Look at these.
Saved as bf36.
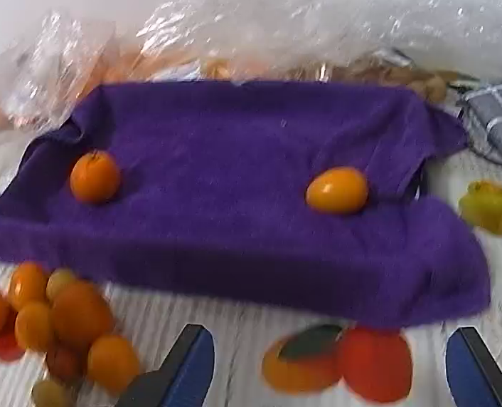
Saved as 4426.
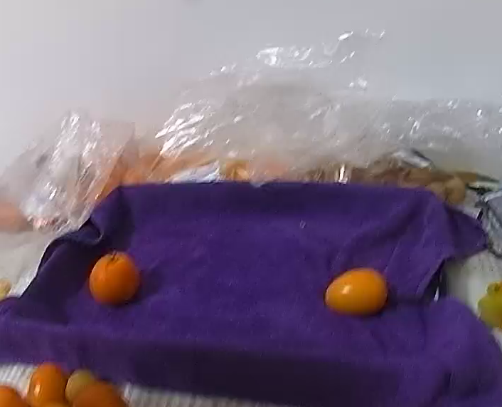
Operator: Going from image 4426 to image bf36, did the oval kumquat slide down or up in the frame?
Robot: up
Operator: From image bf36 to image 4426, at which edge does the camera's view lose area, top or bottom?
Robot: bottom
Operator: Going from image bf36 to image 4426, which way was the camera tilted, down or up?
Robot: up
